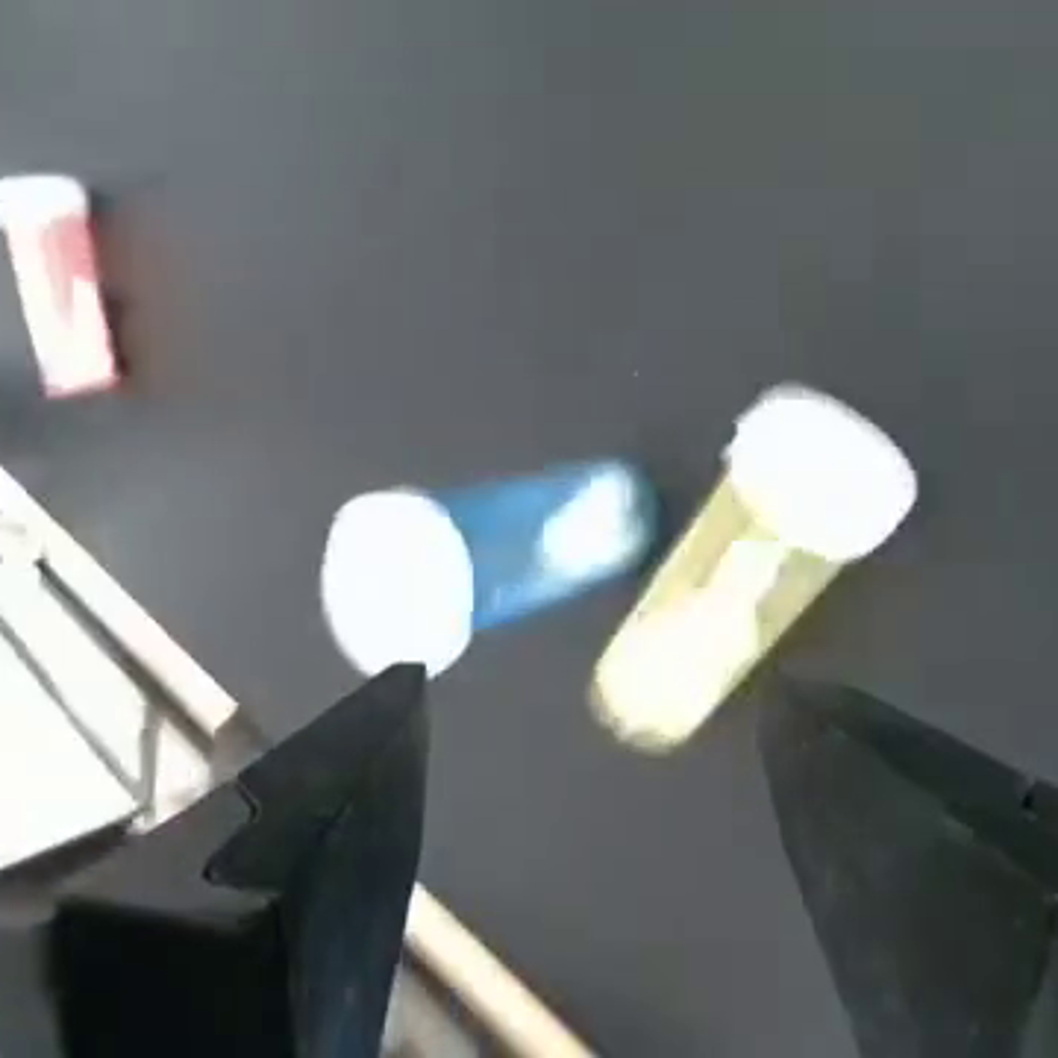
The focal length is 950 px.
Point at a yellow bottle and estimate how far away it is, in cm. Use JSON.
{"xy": [812, 495], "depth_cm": 14.5}
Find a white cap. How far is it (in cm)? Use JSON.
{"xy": [395, 562], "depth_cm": 15.0}
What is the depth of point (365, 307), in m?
0.235
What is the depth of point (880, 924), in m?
0.079
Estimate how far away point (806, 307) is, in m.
0.161
